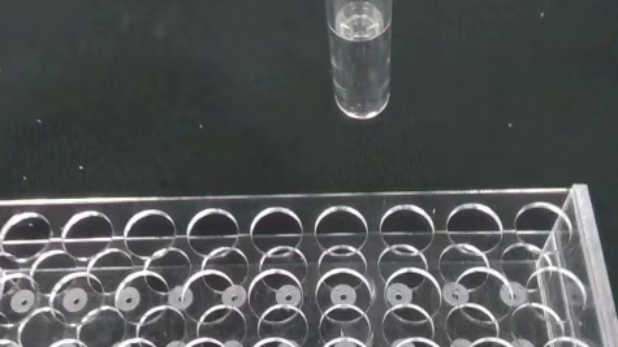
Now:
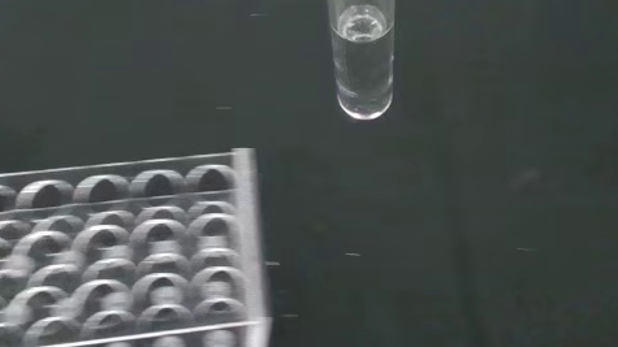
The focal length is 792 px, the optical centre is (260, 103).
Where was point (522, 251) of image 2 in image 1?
out of view
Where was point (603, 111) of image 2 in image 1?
out of view
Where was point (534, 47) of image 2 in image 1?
out of view
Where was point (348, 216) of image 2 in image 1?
out of view
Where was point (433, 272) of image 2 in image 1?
out of view
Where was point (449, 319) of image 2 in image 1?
out of view
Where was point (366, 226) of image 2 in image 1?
out of view
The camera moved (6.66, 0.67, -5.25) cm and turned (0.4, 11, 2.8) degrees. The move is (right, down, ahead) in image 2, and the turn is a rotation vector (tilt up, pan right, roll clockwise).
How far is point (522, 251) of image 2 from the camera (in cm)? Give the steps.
In image 1: out of view, so can't triangulate
Estimated depth ≈ 41.6 cm
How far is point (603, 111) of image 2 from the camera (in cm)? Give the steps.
In image 1: out of view, so can't triangulate
Estimated depth ≈ 46.9 cm
